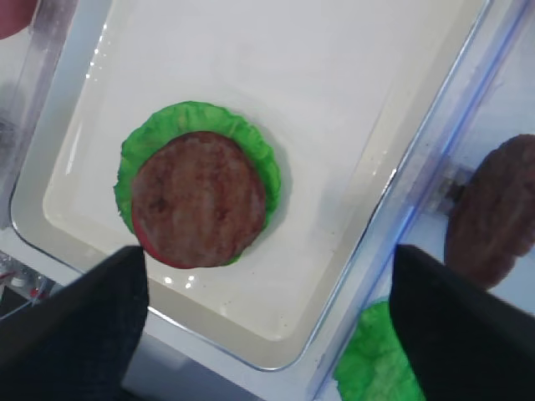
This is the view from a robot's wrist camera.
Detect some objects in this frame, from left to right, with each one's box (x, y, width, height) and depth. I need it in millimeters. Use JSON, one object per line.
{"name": "clear plastic container", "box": [0, 0, 78, 228], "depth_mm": 324}
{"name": "clear plastic container", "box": [0, 251, 54, 70], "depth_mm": 356}
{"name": "white tray", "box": [12, 0, 469, 369], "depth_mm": 286}
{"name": "green toy lettuce", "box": [114, 101, 168, 132], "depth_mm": 293}
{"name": "brown toy meat patty", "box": [132, 131, 134, 137], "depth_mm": 276}
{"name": "green toy lettuce", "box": [334, 302, 91, 99], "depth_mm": 286}
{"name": "clear plastic container", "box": [348, 1, 187, 321], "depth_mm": 271}
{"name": "brown toy meat patty", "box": [445, 135, 90, 153], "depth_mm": 207}

